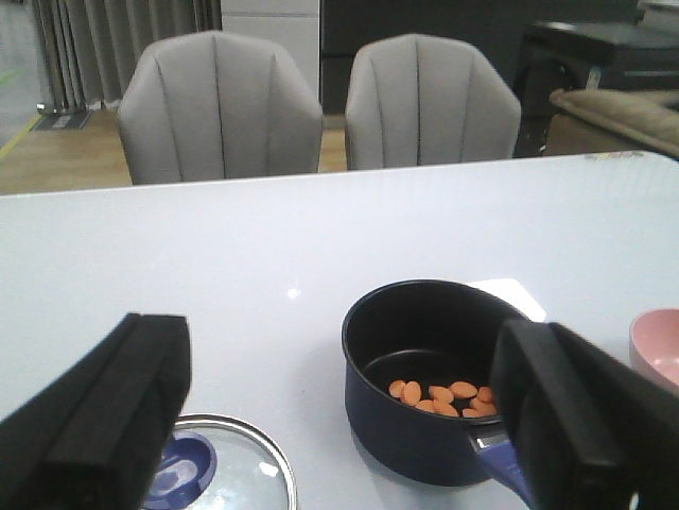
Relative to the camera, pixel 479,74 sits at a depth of 139.2 cm.
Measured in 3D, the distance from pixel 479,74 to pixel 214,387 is 116.6 cm.
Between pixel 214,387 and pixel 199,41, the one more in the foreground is pixel 214,387.
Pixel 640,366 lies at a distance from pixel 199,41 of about 120.9 cm.
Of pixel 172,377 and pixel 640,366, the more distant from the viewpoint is pixel 640,366.
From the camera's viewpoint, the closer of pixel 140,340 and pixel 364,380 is pixel 140,340.
